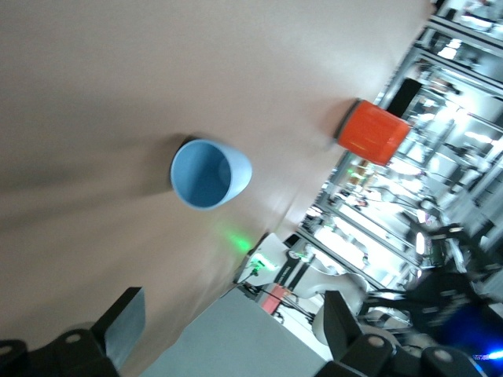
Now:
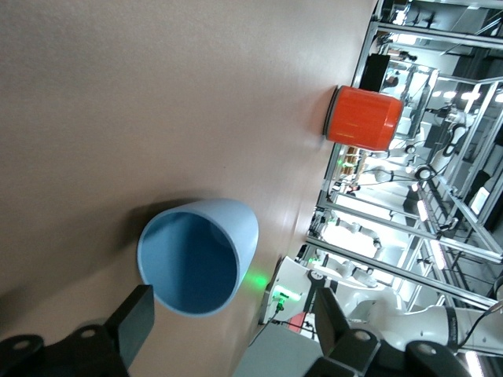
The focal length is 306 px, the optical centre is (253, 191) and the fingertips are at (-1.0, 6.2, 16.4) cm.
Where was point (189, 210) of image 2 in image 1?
[210, 144]
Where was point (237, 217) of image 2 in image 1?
[241, 162]
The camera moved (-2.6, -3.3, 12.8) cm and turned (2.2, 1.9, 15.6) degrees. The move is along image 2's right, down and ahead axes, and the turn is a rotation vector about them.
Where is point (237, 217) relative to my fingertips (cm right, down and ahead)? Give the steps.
Same point in image 1: (241, 162)
Lens distortion: small
With the camera's turn undone = (241, 162) rotated by (-2.2, -1.9, -15.6) degrees = (225, 179)
Shift in y = 179 - 217 = -38 px
Pixels from centre = 179 - 191 = -12 px
Depth = (focal length × move down - pixels from centre × move ahead) / shift = (306 × (-3.3) - (-12) × 12.8) / (-38) = (-1009.8 - (-153.6)) / (-38) = -856.2 / (-38) = 22.5 cm
Right of the camera = (x - centre x) × depth / focal length = (237 - 253) × 22.5 / 306 = -1.2 cm
Down from the camera = (y - centre y) × depth / focal length = (217 - 191) × 22.5 / 306 = 1.9 cm
From the fingertips = (right, down, depth) - fingertips = (-1.2, 1.9, 22.5) - (-1.0, 6.2, 16.4) = (-0.2, -4.3, 6.1) cm
Would the fingertips close on that exact spot? no
